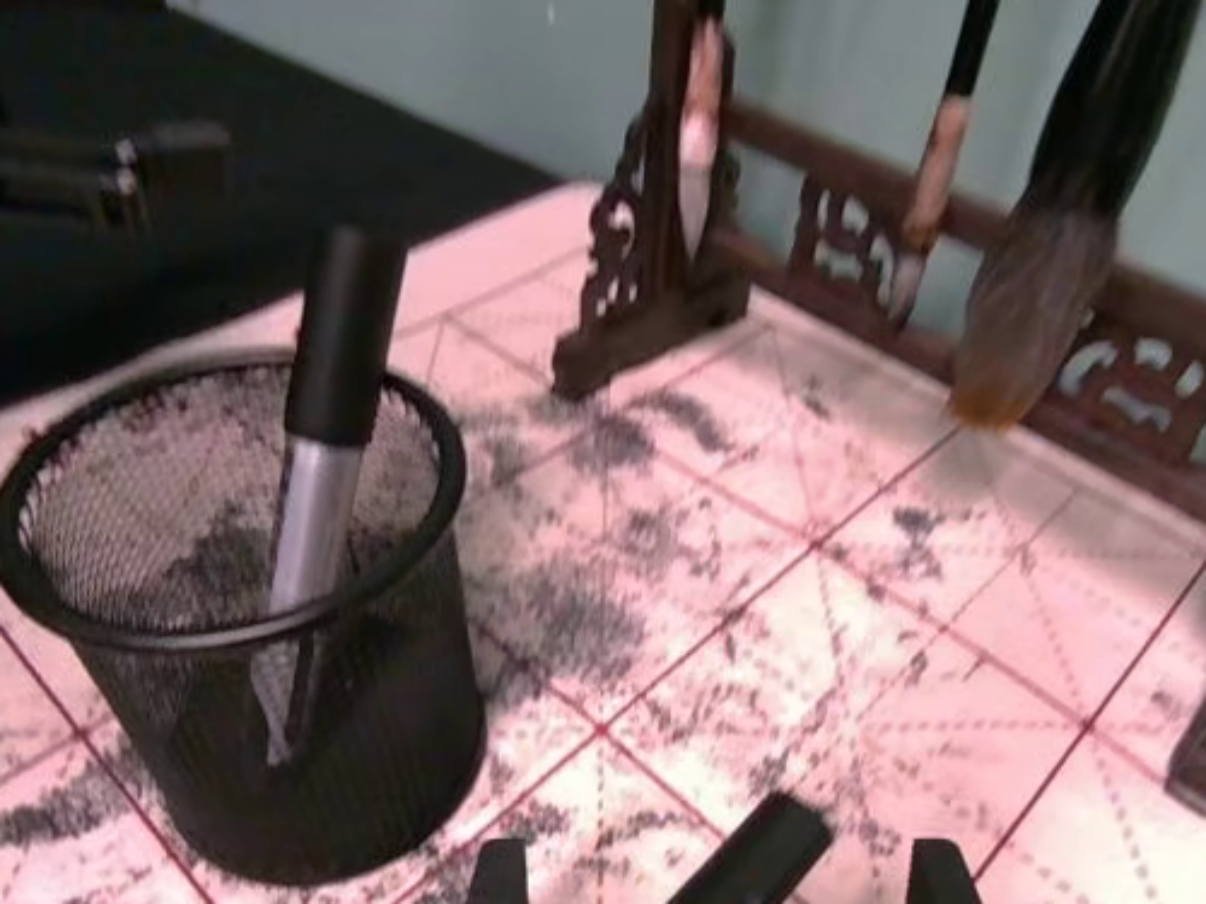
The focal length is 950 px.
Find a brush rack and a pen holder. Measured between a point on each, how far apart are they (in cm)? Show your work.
Brush rack: pixel (1127, 418), depth ≈ 27.0 cm
Pen holder: pixel (136, 514), depth ≈ 22.3 cm
Difference in the image plane ≈ 25.8 cm
Depth difference = 27.0 - 22.3 = 4.7 cm
Distance = sqrt(difference in the image plane^2 + depth difference^2) = sqrt(25.8^2 + 4.7^2) = 26.2 cm
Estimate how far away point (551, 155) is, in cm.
51.8
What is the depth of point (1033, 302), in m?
0.24
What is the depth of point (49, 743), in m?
0.25
